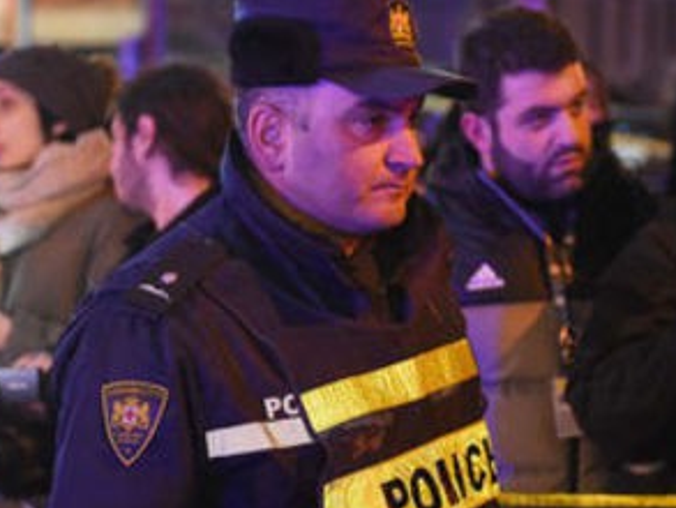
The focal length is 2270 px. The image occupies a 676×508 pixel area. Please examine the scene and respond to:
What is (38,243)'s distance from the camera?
6.30 m

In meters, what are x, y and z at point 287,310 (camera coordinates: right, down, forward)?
(-0.08, 0.09, 3.44)

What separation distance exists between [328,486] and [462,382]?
0.37 metres

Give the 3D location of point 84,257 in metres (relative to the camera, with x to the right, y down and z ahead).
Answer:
(-0.70, 0.01, 6.25)

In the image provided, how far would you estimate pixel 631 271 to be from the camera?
5.06 metres

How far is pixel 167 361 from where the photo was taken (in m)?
3.35

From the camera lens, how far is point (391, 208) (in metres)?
3.53

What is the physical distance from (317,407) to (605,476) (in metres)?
1.88

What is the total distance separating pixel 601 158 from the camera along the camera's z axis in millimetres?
5781

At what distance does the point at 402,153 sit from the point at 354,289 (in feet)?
0.74

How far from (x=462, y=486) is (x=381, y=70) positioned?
0.67m

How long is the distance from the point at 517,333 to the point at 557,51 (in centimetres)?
69

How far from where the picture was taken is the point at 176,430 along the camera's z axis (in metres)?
3.34

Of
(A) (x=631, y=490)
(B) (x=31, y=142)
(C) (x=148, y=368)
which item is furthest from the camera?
(B) (x=31, y=142)

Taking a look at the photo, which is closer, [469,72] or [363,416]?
[363,416]

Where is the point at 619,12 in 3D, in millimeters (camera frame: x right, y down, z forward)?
(6591, -5649, 52893)

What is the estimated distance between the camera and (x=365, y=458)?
344cm

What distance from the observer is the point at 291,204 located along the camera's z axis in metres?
3.51

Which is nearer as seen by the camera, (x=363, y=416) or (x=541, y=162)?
(x=363, y=416)

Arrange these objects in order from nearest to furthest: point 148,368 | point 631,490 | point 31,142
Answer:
point 148,368, point 631,490, point 31,142

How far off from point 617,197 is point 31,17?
3544 centimetres

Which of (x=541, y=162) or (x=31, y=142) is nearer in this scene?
(x=541, y=162)

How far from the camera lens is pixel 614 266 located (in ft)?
16.7
